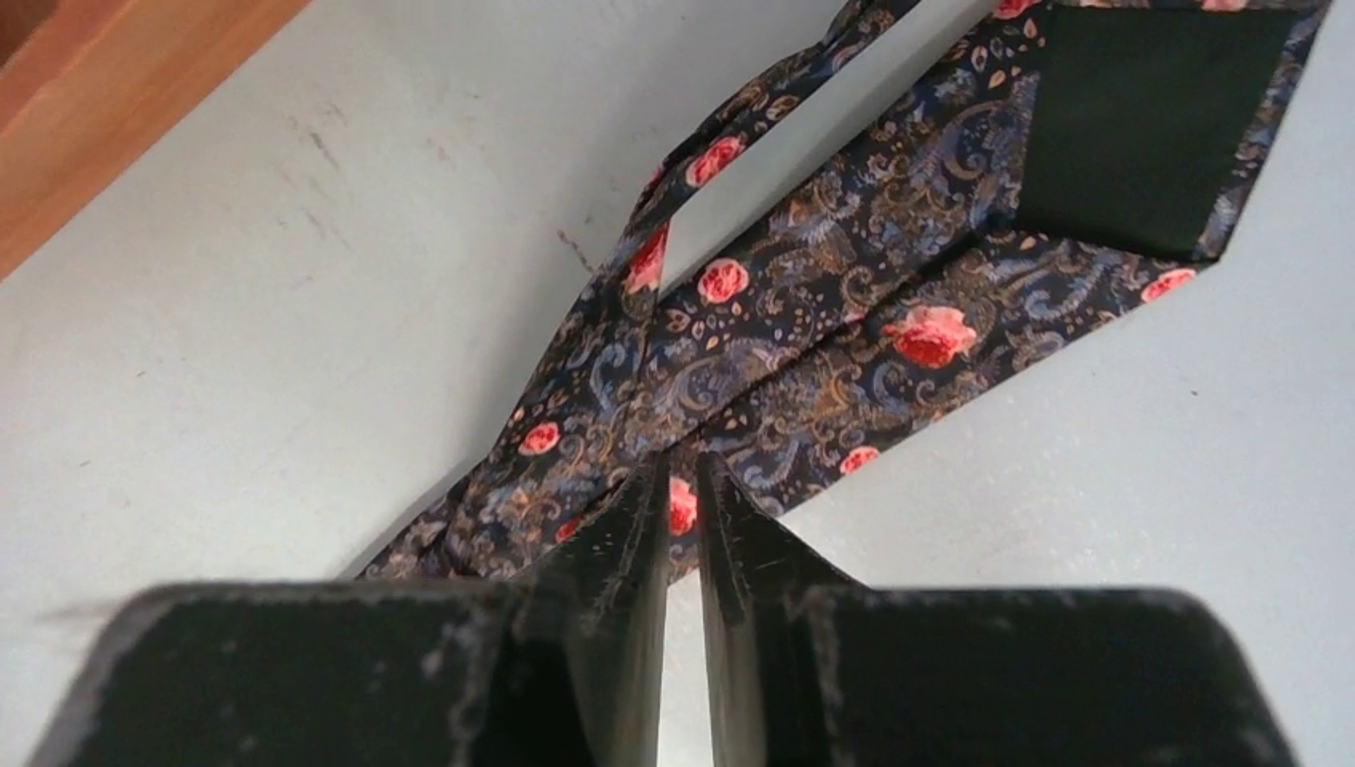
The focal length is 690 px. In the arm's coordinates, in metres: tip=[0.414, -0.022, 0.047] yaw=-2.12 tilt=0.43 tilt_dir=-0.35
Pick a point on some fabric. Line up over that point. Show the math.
Fabric: at (905, 286)
Where the gripper would land: (694, 388)
Error right in the picture ~ 0.050 m
Error up in the picture ~ 0.031 m
Picture right, in the arm's axes = (cos(yaw), sin(yaw)) = (cos(-2.12), sin(-2.12)) = (-0.522, -0.853)
Picture up, in the arm's axes = (-sin(yaw), cos(yaw)) = (0.853, -0.522)
Move = error right * picture right + error up * picture up = 0.050 * (-0.522, -0.853) + 0.031 * (0.853, -0.522) = (0.000, -0.059) m
New position = tip + move = (0.414, -0.022) + (0.000, -0.059) = (0.414, -0.081) m
Length of the move = sqrt(0.000**2 + (-0.059)**2) = 0.059 m
Lined up before the move (within 0.02 m)? 0.059 >= 0.02, so no
